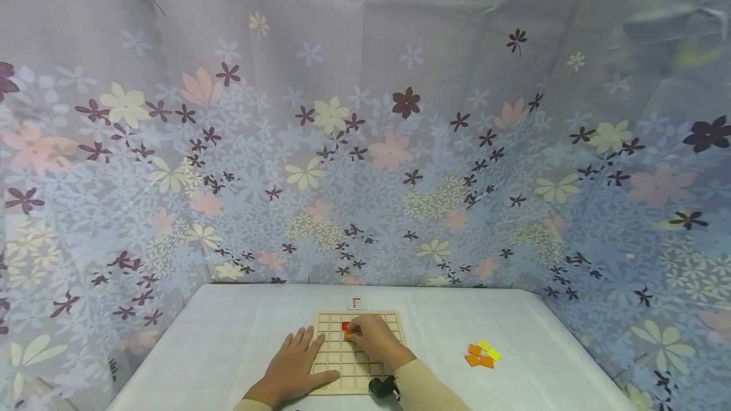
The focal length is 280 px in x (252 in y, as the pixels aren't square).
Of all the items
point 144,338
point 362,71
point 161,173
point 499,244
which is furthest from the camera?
point 499,244

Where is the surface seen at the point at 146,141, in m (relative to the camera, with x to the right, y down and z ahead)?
(-0.398, -0.133, 0.522)

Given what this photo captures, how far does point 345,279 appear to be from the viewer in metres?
0.848

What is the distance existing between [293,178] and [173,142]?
0.249 metres

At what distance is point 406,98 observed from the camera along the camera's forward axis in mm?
530

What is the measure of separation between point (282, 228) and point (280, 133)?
267 millimetres

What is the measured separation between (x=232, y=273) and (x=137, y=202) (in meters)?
0.386

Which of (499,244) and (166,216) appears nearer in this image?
(166,216)

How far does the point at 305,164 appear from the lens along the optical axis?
24.31 inches

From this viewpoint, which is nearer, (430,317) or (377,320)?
(377,320)

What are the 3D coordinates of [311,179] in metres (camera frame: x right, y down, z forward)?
(-0.106, -0.065, 0.640)

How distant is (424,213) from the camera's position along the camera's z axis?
2.271 feet

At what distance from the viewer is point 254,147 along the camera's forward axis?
58.2 cm

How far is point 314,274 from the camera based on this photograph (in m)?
0.829

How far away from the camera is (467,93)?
55.0cm

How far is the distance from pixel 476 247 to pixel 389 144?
0.445m

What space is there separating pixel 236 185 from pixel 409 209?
1.363 feet

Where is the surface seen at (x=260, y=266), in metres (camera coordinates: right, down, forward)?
(-0.284, 0.203, 0.811)

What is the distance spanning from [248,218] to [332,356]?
41.1cm

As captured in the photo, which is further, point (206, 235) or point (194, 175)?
point (206, 235)

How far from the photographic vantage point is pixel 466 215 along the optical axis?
720 millimetres

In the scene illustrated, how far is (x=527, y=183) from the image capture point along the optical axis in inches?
28.12

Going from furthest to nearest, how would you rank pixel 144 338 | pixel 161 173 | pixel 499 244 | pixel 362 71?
pixel 499 244
pixel 144 338
pixel 161 173
pixel 362 71
